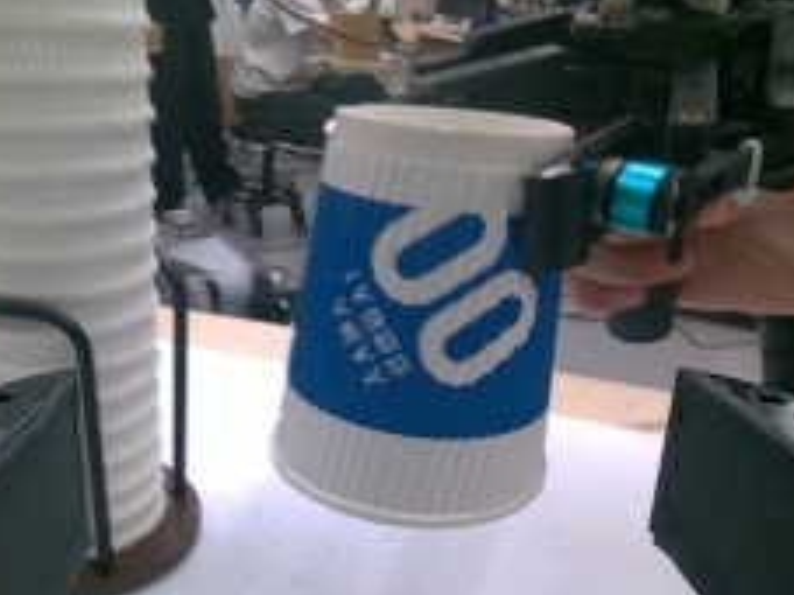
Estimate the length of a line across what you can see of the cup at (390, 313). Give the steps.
Real size ≈ 6.2 cm
Edges: (302, 306), (553, 327)
Apparent size = √((553 - 302)² + (327 - 306)²) = 252 px
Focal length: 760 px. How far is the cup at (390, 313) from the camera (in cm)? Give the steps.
Depth = focal length × real size / apparent size = 760 × 6.2 / 252 = 18.7 cm
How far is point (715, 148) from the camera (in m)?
0.181
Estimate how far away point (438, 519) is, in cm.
19.0
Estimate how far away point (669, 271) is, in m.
0.248
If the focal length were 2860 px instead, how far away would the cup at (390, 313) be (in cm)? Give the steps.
Depth = focal length × real size / apparent size = 2860 × 6.2 / 252 = 70.4 cm
